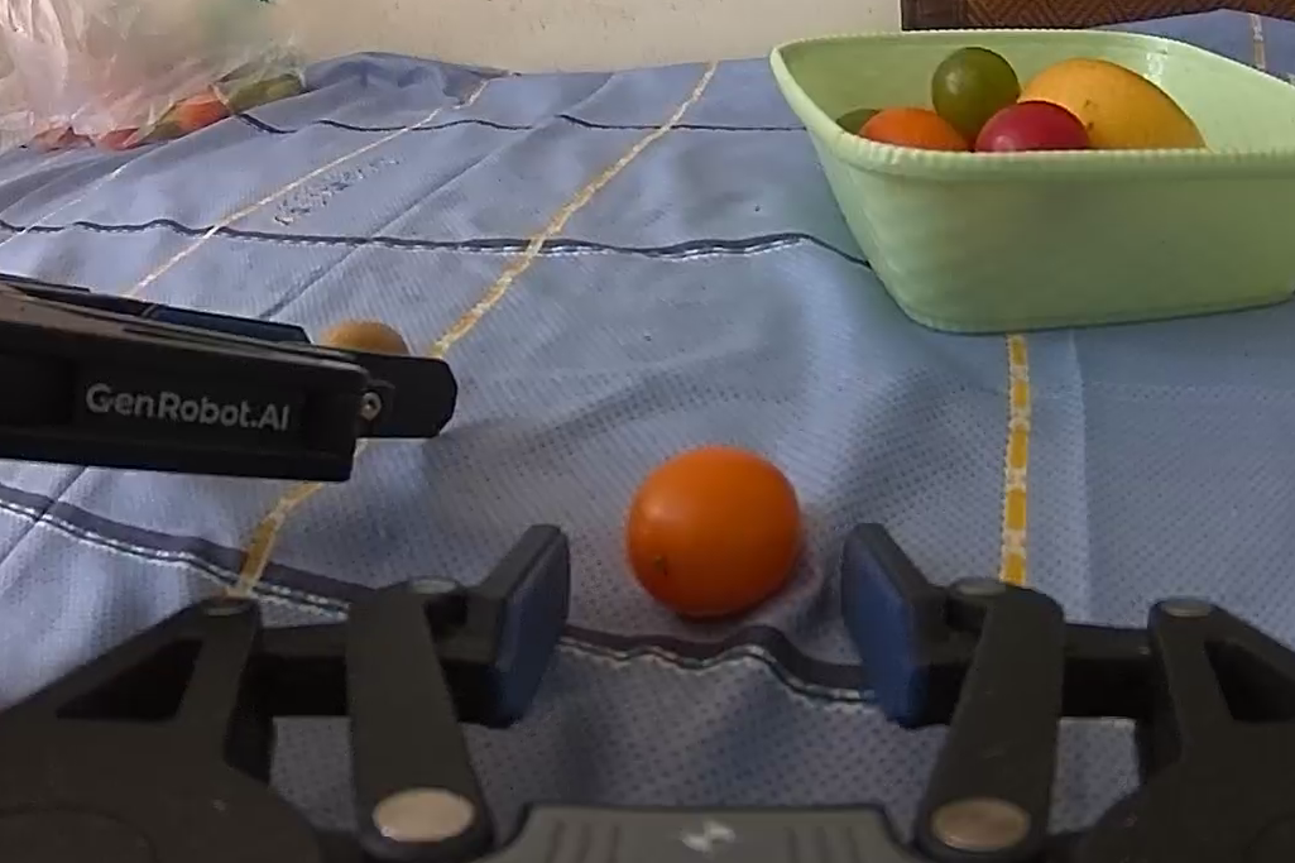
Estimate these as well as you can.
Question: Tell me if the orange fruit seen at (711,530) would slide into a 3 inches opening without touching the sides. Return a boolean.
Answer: True

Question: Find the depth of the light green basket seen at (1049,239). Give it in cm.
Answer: That's 21.7 centimeters.

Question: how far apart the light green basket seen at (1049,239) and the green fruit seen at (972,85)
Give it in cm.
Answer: Around 6.9 centimeters.

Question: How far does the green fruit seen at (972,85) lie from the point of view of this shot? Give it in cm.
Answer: That's 26.4 centimeters.

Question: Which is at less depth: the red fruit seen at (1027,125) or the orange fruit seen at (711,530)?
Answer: The closer one is the orange fruit.

